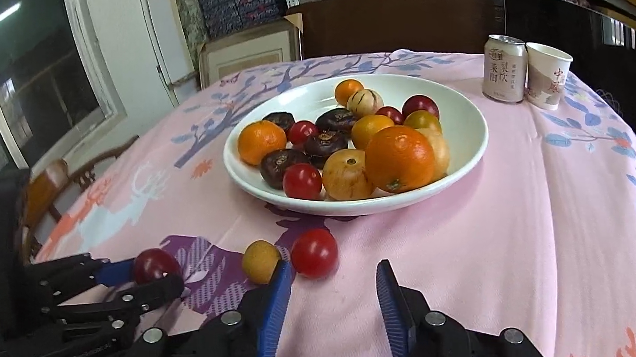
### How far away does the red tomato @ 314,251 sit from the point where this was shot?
~6.2 inches

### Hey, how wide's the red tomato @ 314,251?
~1.1 inches

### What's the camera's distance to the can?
~10.3 inches

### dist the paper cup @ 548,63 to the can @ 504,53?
~2.5 inches

